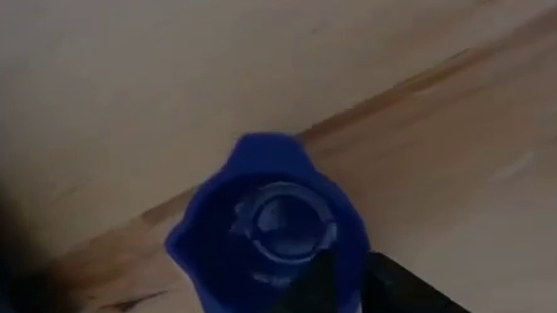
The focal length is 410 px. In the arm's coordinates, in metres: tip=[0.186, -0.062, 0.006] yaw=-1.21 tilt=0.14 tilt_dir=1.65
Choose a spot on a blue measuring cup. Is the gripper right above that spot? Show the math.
Blue measuring cup: at (268, 227)
Where the gripper would land: (355, 237)
Gap right in the picture ≈ -0.027 m
Gap up in the picture ≈ 0.005 m
Picture right, in the arm's axes = (cos(yaw), sin(yaw)) = (cos(-1.21), sin(-1.21)) = (0.353, -0.936)
Picture up, in the arm's axes = (-sin(yaw), cos(yaw)) = (0.936, 0.353)
Move = gap right × picture right + gap up × picture up = -0.027 × (0.353, -0.936) + 0.005 × (0.936, 0.353) = (-0.005, 0.027) m
Goal = tip + move = (0.186, -0.062) + (-0.005, 0.027) = (0.181, -0.035) m
Distance to move = √((-0.005)² + 0.027²) = 0.027 m
Lined up (within 0.02 m)? 0.027 ≥ 0.02, so no
